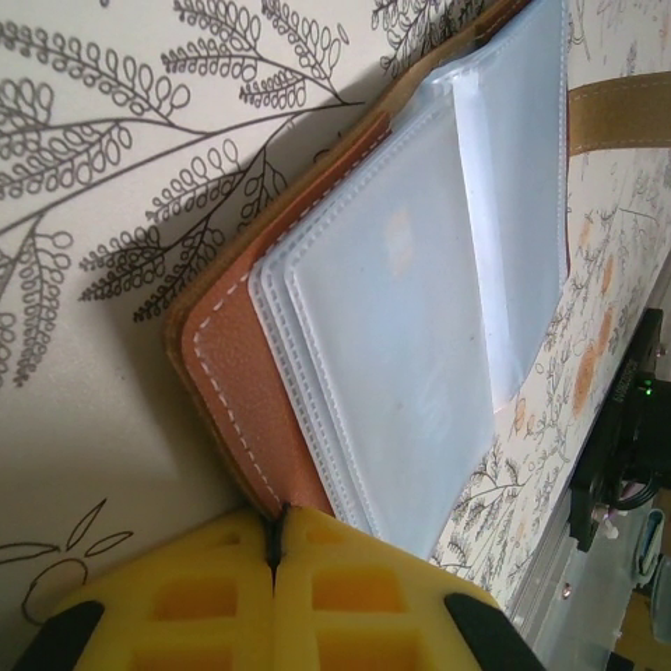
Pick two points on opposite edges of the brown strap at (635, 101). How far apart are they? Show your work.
Real span ≈ 1.9 cm
Edge pixels: (634, 76), (638, 146)
Span in the image = sqrt((638 - 634)^2 + (146 - 76)^2) = 70 px
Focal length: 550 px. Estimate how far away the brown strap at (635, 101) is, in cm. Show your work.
Distance = focal length * real span / span in the image = 550 * 1.9 / 70 = 14.9 cm
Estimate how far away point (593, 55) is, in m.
0.20
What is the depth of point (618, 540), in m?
0.53
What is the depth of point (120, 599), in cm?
6.4
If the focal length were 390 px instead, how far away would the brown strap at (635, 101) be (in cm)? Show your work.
Distance = focal length * real span / span in the image = 390 * 1.9 / 70 = 10.6 cm
